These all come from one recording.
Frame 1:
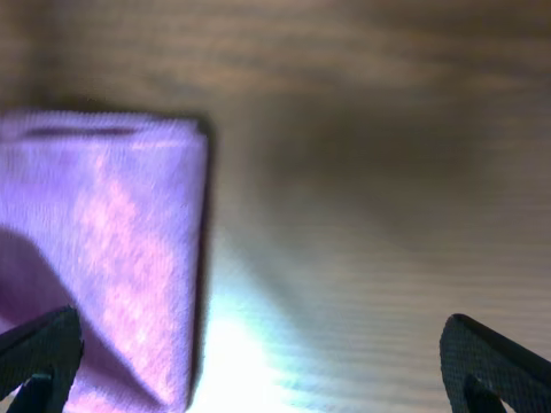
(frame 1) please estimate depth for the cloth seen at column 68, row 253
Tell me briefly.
Approximately 18.5 cm.
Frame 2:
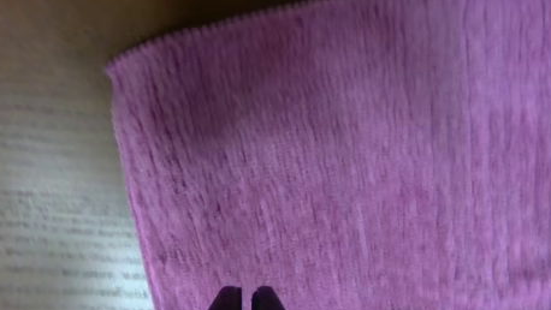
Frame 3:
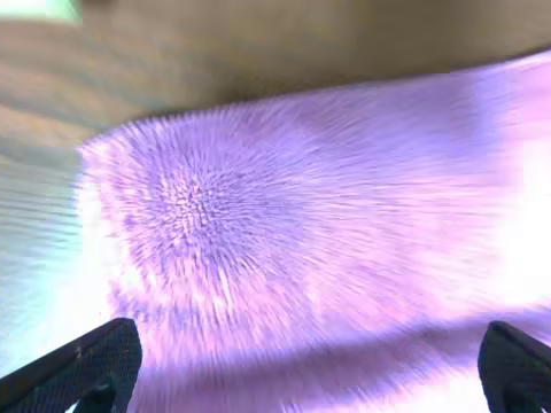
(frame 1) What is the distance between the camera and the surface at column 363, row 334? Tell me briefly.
18.8 cm.
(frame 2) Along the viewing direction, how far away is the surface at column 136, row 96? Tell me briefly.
The surface at column 136, row 96 sits about 13.0 cm away.
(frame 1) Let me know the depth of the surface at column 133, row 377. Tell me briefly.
Roughly 18.1 cm from the viewpoint.
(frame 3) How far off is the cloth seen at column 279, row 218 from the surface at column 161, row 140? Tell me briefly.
~5.9 cm
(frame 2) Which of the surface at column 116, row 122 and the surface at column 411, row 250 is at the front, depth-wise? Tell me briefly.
The surface at column 116, row 122 is closer to the camera.
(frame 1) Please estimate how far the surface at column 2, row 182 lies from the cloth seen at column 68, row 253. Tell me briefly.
Best guess: 5.2 cm.
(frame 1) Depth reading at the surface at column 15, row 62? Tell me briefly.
It's 21.2 cm away.
